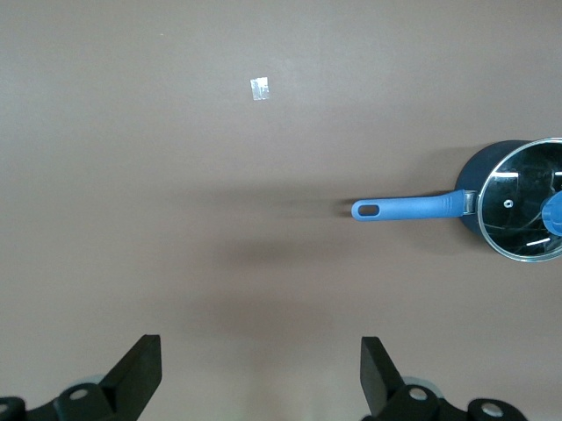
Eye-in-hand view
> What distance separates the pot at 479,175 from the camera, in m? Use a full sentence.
The z-distance from the camera to the pot at 479,175 is 0.471 metres.
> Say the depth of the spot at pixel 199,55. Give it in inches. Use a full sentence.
The camera sees the spot at pixel 199,55 at a depth of 19.4 inches.
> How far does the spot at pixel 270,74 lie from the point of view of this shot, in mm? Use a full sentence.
The distance from the camera to the spot at pixel 270,74 is 498 millimetres.
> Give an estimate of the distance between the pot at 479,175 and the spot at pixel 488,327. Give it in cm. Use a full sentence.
Between the pot at 479,175 and the spot at pixel 488,327, the distance is 29.7 centimetres.
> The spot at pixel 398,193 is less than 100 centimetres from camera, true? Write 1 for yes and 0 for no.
1
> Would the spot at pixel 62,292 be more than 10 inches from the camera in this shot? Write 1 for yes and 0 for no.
1
